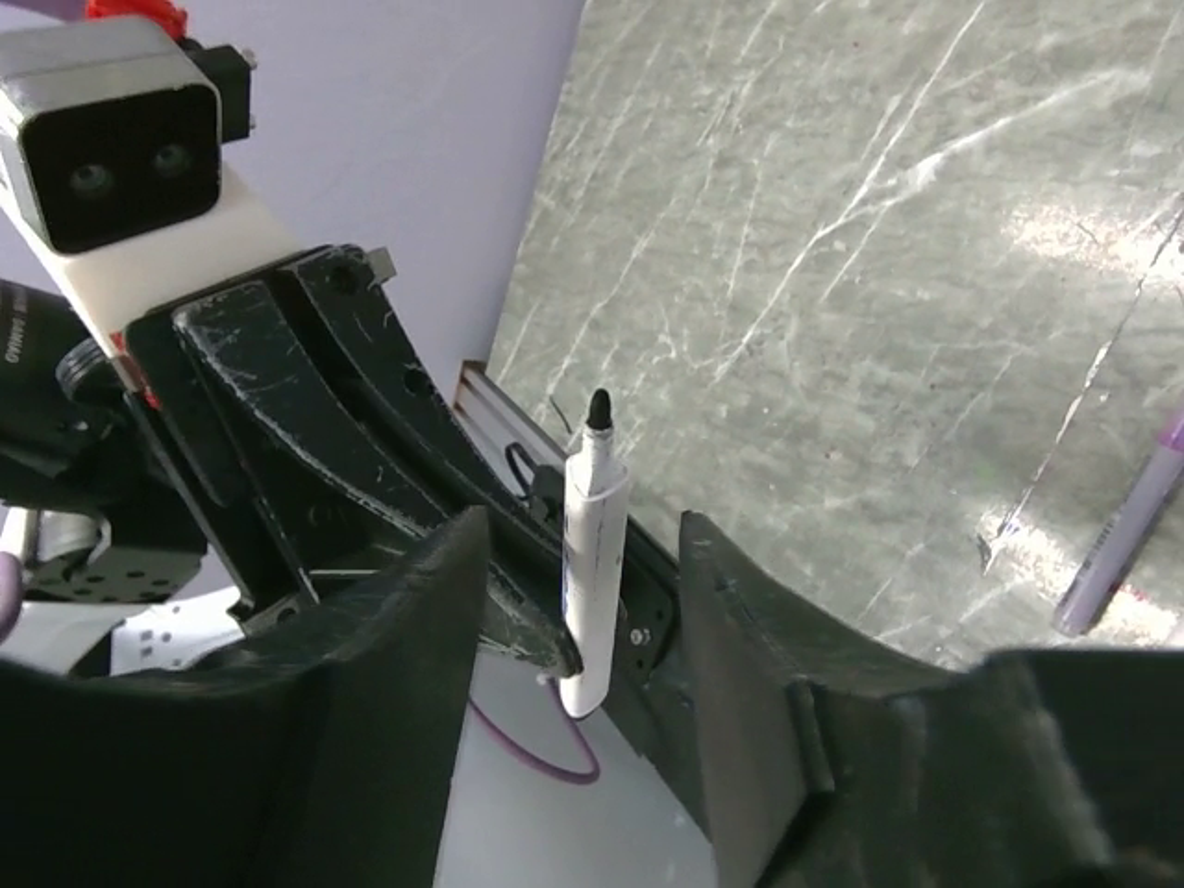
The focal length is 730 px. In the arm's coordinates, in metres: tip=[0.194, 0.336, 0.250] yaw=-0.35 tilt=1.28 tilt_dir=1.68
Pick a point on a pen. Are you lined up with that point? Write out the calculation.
Pen: at (589, 537)
Spot straight below the gripper: (579, 530)
Offset right in the image ~ 0.008 m
Offset up in the image ~ -0.001 m
Image right, in the arm's axes = (cos(yaw), sin(yaw)) = (cos(-0.35), sin(-0.35)) = (0.939, -0.343)
Image up, in the arm's axes = (-sin(yaw), cos(yaw)) = (0.343, 0.939)
Move = offset right * image right + offset up * image up = 0.008 * (0.939, -0.343) + (-0.001) * (0.343, 0.939) = (0.007, -0.004) m
Goal = tip + move = (0.194, 0.336) + (0.007, -0.004) = (0.201, 0.332) m
Length of the move = sqrt(0.007**2 + (-0.004)**2) = 0.008 m
Lined up (within 0.02 m)? 0.008 < 0.02, so yes
